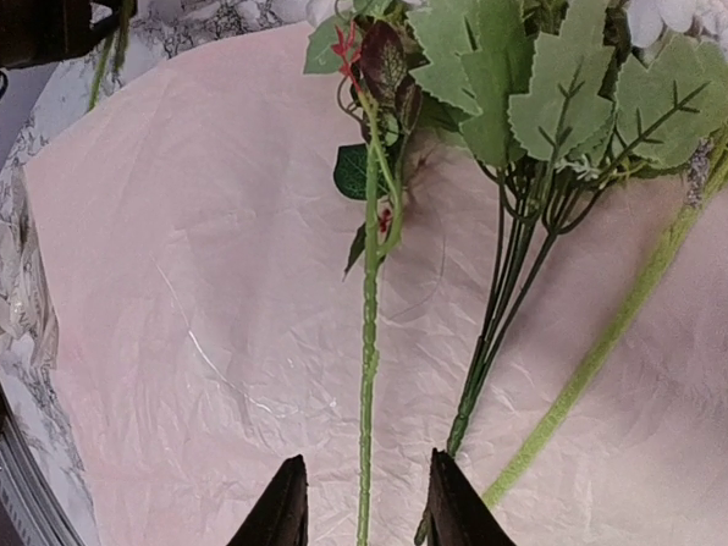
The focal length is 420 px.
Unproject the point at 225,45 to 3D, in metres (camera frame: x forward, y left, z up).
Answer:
(0.272, 0.104, 0.169)

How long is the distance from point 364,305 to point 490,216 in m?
0.07

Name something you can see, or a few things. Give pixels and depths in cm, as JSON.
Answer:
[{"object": "paper", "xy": [202, 279], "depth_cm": 22.8}]

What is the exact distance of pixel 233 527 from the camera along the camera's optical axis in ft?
0.66

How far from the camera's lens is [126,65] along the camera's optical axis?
0.32 m

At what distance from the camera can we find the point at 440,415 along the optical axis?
179 millimetres

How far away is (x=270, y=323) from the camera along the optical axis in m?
0.21

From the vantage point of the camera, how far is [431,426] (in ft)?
0.59

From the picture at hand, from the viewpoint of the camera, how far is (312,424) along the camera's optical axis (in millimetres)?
195

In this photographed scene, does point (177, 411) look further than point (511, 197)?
Yes

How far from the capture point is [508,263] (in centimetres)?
16.6

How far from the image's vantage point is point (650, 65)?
0.12 metres

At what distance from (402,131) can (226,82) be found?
16.2 centimetres

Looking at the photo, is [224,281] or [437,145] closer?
[437,145]

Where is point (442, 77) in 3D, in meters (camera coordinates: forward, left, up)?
(0.135, -0.028, 0.068)

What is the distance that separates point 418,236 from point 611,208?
0.304 ft

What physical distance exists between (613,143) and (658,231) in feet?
0.18

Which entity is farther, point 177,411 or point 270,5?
point 270,5
